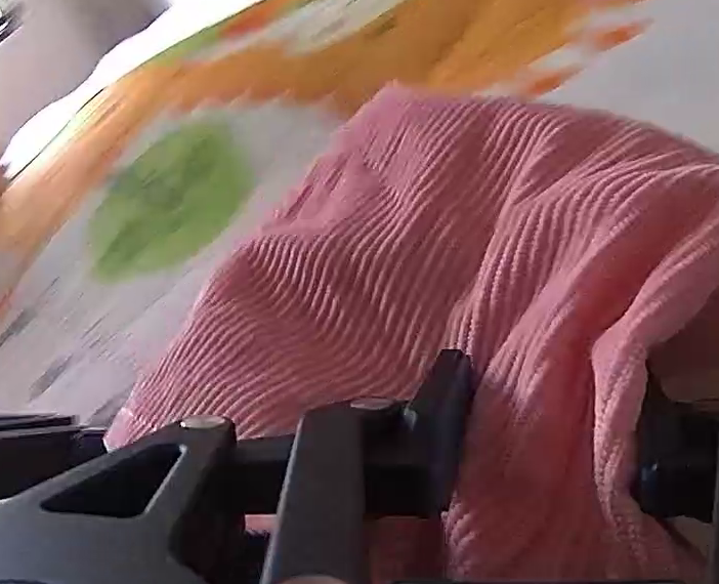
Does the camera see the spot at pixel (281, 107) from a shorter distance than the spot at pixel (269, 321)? no
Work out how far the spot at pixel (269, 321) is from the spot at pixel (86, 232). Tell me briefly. That's roughly 40.2 centimeters.
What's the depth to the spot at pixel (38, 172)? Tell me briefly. It's about 63.7 centimeters away.
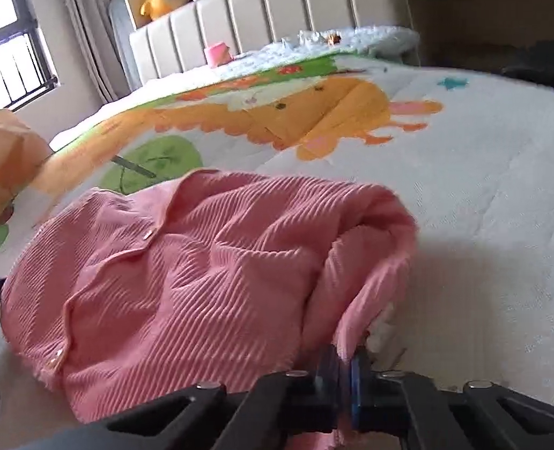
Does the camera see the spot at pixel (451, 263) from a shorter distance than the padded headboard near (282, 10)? yes
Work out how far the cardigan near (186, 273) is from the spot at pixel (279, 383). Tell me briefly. That's roughly 8.0 centimeters.
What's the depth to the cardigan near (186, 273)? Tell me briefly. It's about 15.6 centimeters away.
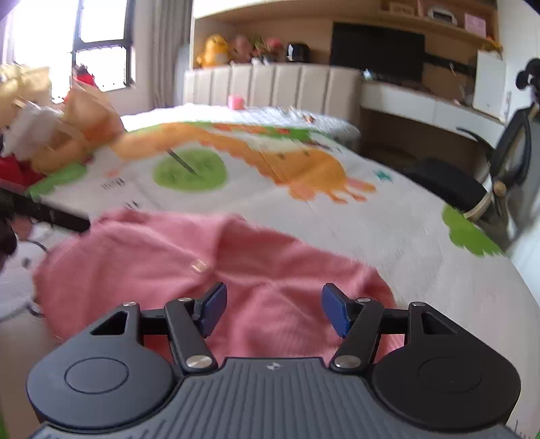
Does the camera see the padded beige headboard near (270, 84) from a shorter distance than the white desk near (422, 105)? no
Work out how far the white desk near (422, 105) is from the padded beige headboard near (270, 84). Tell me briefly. That's roughly 93.9 centimeters.
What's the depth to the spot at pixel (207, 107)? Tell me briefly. It's about 162.3 centimeters away.
